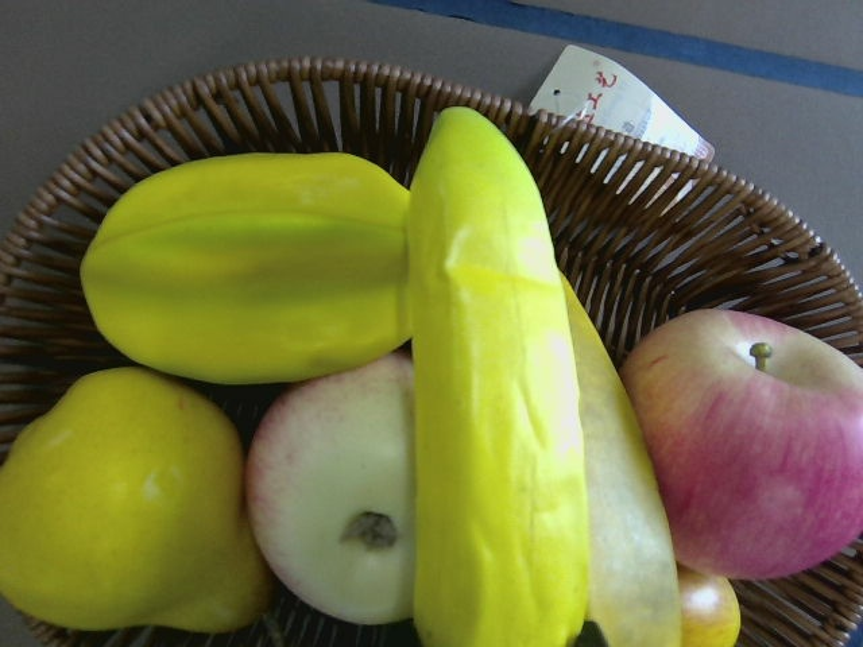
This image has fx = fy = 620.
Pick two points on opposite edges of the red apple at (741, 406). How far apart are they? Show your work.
True size: about 7.7 cm
Endpoints: (741, 313), (741, 577)
Size in the image = 577 - 313 = 264 px
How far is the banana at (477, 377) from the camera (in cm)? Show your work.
True size: about 3.1 cm
Endpoints: (415, 379), (574, 376)
Size in the image = sqrt((574 - 415)^2 + (379 - 376)^2) = 159 px
Depth = focal length * true size / size in the image = 620 * 3.1 / 159 = 12.1 cm
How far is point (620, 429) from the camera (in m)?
0.161
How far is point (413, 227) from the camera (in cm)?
12.8
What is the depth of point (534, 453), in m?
0.113
